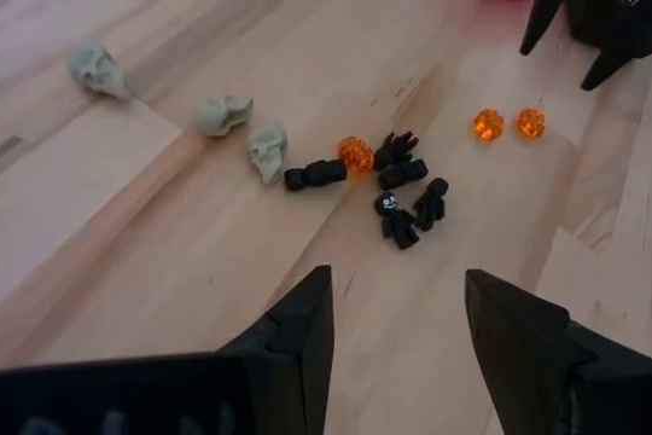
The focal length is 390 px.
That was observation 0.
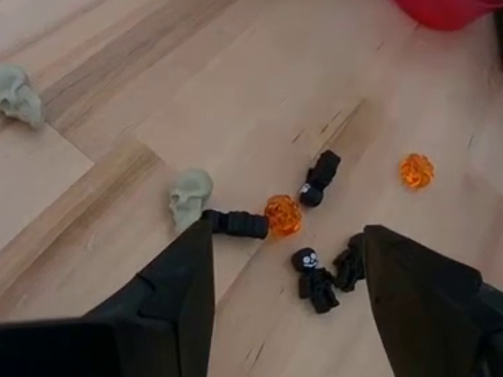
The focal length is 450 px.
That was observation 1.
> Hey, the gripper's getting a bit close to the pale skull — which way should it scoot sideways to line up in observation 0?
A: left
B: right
A: left
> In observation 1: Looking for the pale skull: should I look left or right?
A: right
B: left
B: left
